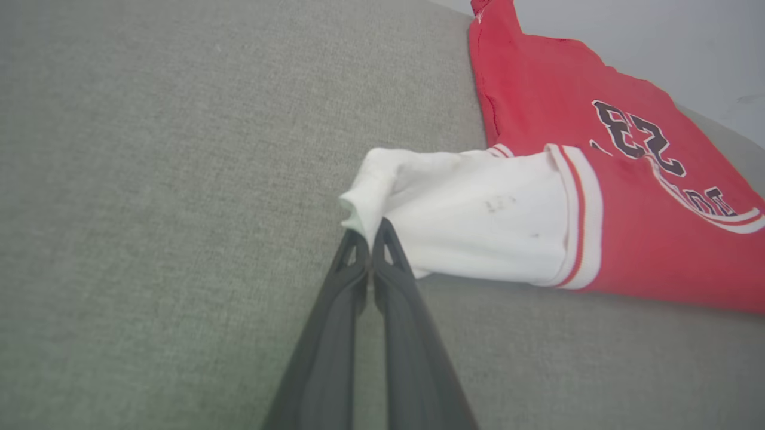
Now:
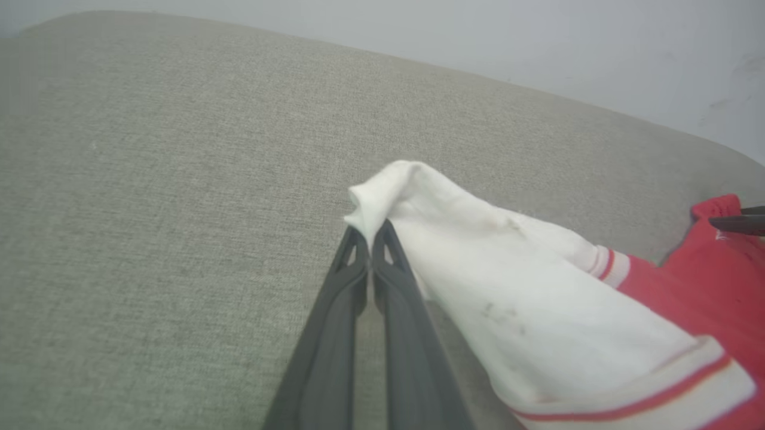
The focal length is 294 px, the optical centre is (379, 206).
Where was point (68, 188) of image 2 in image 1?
[206, 81]
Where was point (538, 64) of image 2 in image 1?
[584, 36]
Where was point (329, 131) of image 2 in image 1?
[417, 65]
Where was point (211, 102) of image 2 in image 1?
[311, 26]
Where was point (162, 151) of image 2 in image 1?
[280, 62]
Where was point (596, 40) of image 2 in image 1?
[644, 19]
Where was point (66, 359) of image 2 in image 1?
[236, 212]
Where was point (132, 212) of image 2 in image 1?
[268, 108]
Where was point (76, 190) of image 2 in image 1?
[214, 84]
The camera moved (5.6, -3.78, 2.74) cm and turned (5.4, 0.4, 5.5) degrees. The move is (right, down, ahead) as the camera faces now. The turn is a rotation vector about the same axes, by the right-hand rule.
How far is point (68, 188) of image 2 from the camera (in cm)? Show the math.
Same point in image 1: (206, 81)
Lens distortion: too large to triangulate
Estimated depth ≈ 14.8 cm
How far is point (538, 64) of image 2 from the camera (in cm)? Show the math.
Same point in image 1: (584, 36)
Lens distortion: too large to triangulate
Estimated depth ≈ 53.2 cm
